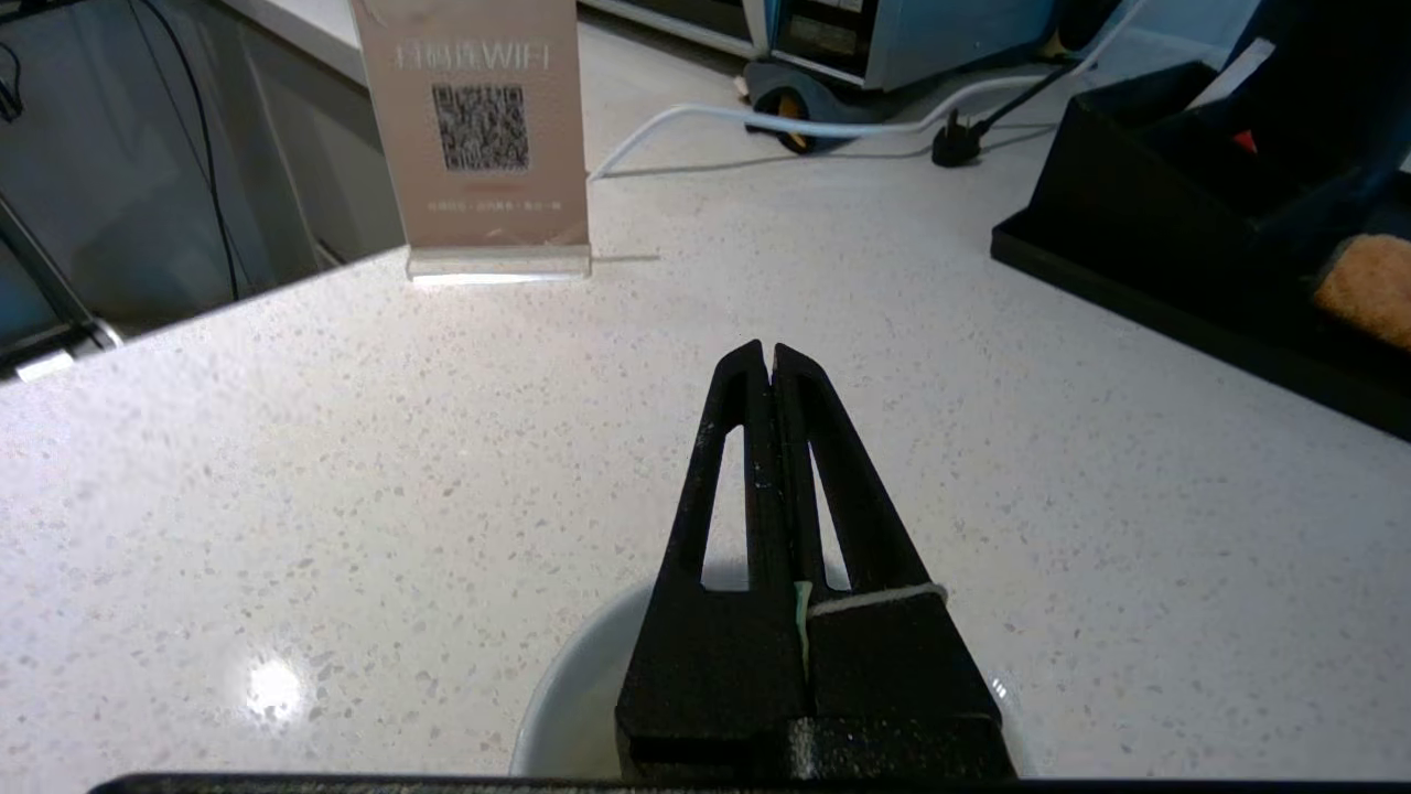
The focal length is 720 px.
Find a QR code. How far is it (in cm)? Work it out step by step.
Pixel: (477, 108)
Endpoints: (439, 127), (526, 127)
Size in pixels = 526 - 439 = 87 px
True size ≈ 4.3 cm
Distance = focal length × true size / size in pixels = 720 × 4.3 / 87 = 35.6 cm
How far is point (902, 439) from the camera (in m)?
0.324
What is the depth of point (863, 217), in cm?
47.5
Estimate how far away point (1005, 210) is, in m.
0.493
